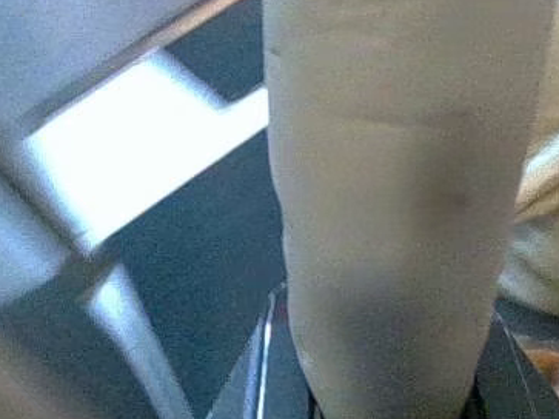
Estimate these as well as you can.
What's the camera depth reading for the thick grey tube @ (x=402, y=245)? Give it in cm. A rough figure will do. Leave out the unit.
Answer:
6
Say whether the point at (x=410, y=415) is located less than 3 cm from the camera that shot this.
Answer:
no
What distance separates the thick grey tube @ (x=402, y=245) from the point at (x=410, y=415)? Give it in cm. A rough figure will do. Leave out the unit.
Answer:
2
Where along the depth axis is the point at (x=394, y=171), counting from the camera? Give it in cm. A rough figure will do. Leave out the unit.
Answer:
6
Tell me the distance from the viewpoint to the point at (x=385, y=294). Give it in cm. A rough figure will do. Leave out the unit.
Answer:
6
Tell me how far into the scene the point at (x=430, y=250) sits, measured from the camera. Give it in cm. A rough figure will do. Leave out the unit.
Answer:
6
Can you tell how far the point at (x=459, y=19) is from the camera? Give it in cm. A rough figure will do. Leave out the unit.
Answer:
6
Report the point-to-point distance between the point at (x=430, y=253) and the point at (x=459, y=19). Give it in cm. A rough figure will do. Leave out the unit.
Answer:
2
